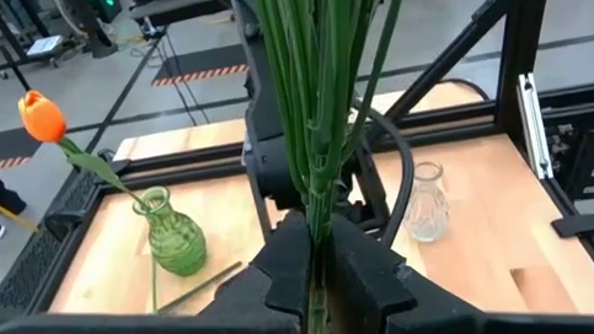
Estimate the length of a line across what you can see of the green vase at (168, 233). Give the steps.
True span ≈ 6.3 cm
Edge pixels: (152, 248), (188, 216)
Span in pixels = √((188 - 152)² + (248 - 216)²) = 48 px
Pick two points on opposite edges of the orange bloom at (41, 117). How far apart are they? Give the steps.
True span ≈ 3.4 cm
Edge pixels: (27, 132), (55, 104)
Span in pixels = √((55 - 27)² + (132 - 104)²) = 40 px
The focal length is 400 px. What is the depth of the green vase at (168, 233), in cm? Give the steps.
Distance = focal length · true span / span in pixels = 400 · 6.3 / 48 = 52.5 cm
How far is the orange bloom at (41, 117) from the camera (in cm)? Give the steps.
Distance = focal length · true span / span in pixels = 400 · 3.4 / 40 = 34.0 cm
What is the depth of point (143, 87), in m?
3.112
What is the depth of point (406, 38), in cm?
276.8
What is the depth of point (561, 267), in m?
0.457
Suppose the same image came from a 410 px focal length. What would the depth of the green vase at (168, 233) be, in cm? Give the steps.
Distance = focal length · true span / span in pixels = 410 · 6.3 / 48 = 53.8 cm
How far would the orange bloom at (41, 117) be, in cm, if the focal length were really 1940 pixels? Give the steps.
Distance = focal length · true span / span in pixels = 1940 · 3.4 / 40 = 164.9 cm
